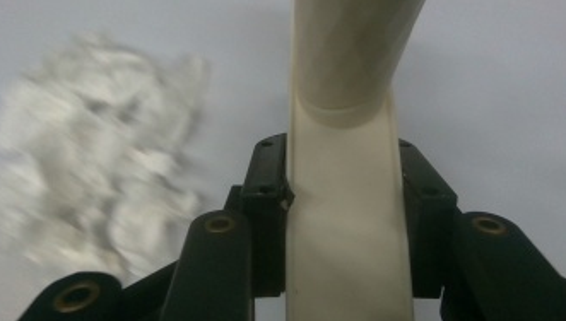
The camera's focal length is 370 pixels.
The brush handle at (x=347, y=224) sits 8 cm from the camera.
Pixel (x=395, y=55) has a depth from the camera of 8 cm.
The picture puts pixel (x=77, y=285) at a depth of 6 cm.
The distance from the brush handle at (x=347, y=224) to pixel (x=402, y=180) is 2 cm.
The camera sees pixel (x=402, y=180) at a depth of 9 cm.
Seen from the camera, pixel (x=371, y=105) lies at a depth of 9 cm.
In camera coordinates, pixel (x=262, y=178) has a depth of 9 cm.
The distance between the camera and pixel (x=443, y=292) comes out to 8 cm.
